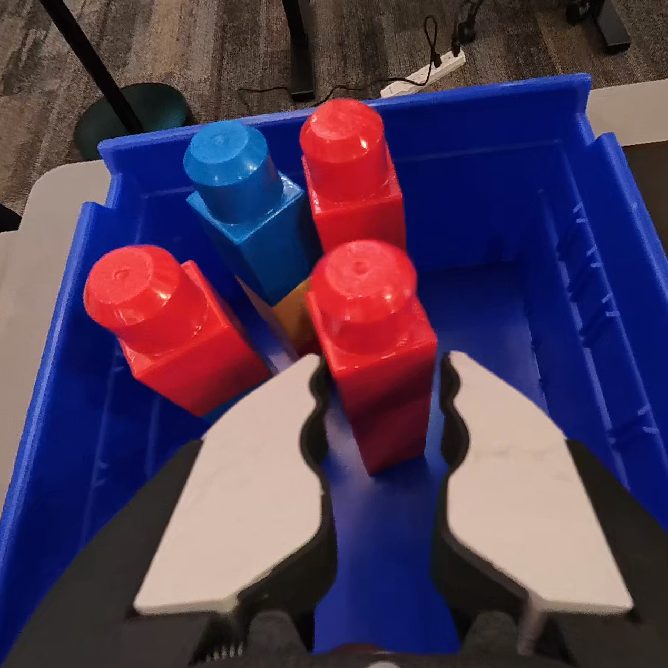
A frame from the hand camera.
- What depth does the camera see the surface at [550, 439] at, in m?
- 0.084 metres
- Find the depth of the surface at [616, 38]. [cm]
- 141.3 centimetres
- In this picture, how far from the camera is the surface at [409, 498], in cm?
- 20.3 centimetres
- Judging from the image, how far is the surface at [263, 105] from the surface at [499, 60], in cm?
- 81.1 centimetres
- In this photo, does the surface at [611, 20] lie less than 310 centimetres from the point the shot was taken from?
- yes
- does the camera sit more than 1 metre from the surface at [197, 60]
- yes
